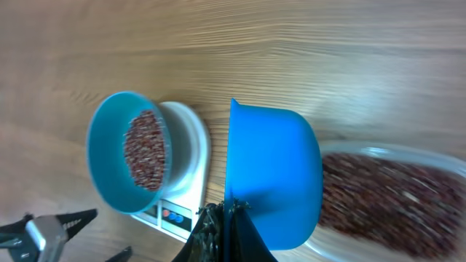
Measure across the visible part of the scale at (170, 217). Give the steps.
True size: about 21.8 cm
Edges: (162, 231), (192, 109)
Apparent size = sqrt((192 - 162)^2 + (231 - 109)^2) = 126 px
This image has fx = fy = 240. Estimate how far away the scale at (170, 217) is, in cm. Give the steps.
Distance from the camera = focal length * true size / apparent size = 240 * 21.8 / 126 = 41.5 cm
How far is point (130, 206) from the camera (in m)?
0.34
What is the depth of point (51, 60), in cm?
60.0
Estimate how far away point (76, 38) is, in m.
0.55
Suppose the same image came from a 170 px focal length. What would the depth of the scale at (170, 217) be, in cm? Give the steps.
Distance from the camera = focal length * true size / apparent size = 170 * 21.8 / 126 = 29.4 cm
